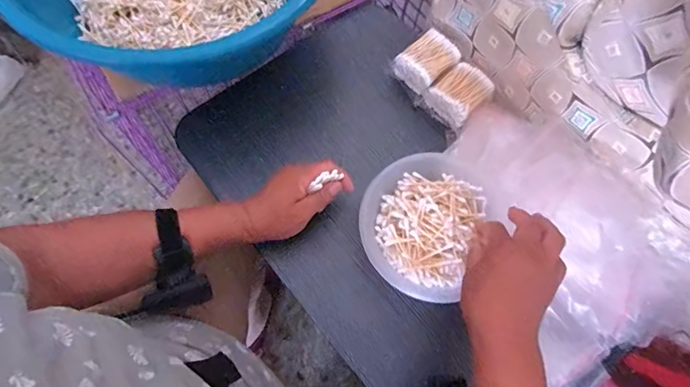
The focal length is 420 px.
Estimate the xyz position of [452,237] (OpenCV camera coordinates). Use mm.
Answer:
(117, 48, 458)

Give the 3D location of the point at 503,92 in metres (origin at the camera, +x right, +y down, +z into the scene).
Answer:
(0.221, -0.141, 0.585)

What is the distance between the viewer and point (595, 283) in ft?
1.59

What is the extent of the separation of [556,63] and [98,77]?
1075 mm

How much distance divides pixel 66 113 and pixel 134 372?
3.388ft

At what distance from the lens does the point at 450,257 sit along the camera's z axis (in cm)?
46.0

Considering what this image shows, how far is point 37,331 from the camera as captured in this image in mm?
240

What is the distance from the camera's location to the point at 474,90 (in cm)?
55.8

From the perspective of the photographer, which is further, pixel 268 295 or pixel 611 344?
pixel 268 295

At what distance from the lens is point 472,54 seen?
1.908 ft

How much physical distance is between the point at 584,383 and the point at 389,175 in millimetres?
317

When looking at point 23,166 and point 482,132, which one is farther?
point 23,166

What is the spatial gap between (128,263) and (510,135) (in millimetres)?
454

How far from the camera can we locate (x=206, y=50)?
1.443 ft

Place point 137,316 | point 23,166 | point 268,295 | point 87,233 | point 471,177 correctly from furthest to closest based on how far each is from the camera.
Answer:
point 23,166 → point 268,295 → point 471,177 → point 137,316 → point 87,233

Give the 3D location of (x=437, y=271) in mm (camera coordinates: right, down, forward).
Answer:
(102, 86, 466)

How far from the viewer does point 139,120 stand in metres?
1.07

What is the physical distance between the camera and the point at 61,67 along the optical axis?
108.1 cm

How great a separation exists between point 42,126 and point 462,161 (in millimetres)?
1063

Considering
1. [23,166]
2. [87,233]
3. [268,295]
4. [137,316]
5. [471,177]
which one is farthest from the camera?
[23,166]

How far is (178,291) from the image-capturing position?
1.531 ft

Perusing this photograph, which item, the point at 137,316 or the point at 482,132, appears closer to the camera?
the point at 137,316

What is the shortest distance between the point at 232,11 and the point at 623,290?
62.8 cm
